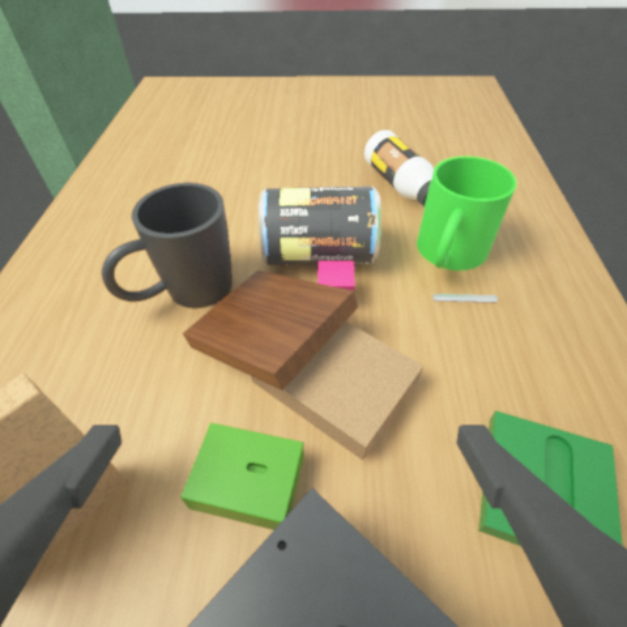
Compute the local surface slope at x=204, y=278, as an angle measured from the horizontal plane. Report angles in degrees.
85
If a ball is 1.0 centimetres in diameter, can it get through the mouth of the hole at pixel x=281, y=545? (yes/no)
no
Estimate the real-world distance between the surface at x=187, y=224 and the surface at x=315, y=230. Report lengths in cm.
12.3
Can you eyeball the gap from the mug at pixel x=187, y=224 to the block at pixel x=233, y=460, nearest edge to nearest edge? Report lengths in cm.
12.8
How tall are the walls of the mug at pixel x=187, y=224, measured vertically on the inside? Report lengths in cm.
8.8
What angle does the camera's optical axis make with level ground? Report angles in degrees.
50
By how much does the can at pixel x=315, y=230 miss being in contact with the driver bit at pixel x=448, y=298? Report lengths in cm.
6.3
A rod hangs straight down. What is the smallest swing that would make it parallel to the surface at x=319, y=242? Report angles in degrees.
16
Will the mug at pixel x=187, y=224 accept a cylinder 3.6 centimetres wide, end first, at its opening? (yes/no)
yes
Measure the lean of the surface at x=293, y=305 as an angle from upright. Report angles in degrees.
70
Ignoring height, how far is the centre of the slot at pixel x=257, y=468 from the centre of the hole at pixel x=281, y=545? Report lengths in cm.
5.6
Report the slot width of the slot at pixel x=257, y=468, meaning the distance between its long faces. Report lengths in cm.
0.6
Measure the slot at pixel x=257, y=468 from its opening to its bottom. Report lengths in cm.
0.6
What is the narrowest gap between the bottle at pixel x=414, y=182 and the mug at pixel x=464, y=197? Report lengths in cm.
1.9
